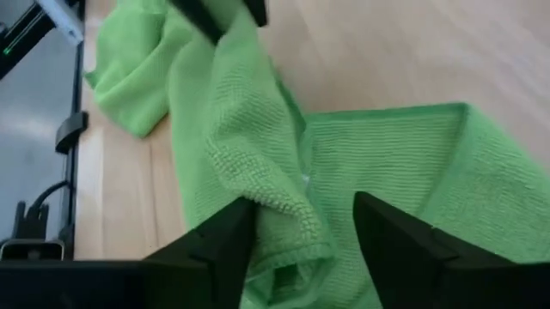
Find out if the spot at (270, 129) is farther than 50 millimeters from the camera yes
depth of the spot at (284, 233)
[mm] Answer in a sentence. From the lens, the spot at (284, 233) is about 98 millimeters away.
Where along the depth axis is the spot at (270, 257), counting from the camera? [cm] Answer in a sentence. From the lens, the spot at (270, 257) is about 10 centimeters away.
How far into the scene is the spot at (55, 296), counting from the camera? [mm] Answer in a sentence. In this image, the depth of the spot at (55, 296) is roughly 36 millimeters.
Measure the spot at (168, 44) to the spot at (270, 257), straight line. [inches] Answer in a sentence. The actual distance between the spot at (168, 44) and the spot at (270, 257) is close to 8 inches.
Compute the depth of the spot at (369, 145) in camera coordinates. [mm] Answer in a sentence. The camera is separated from the spot at (369, 145) by 156 millimeters.
